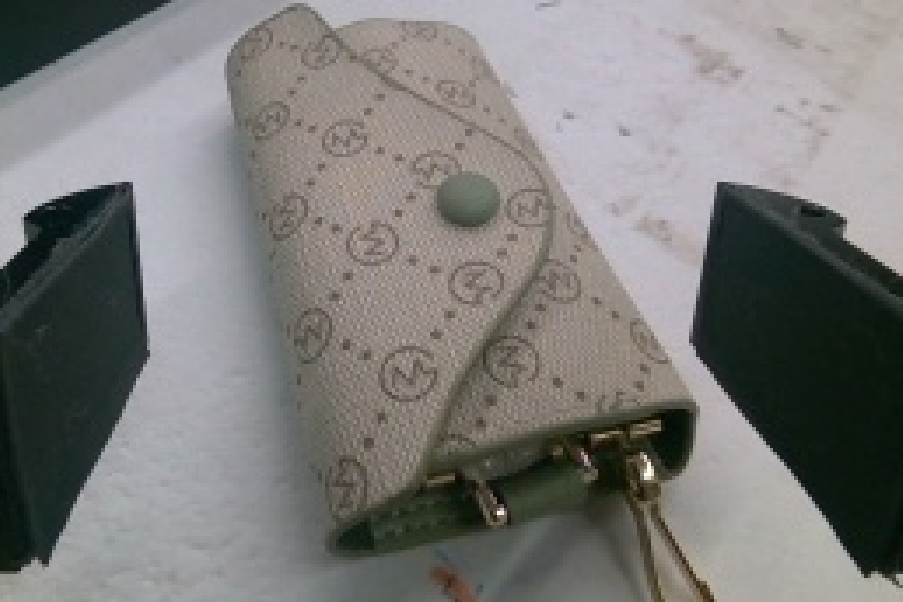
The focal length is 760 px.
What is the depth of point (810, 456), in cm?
8.2
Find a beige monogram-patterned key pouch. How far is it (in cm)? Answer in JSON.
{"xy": [484, 376], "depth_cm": 11.1}
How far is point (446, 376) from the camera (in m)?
0.106
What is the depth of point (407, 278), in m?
0.117
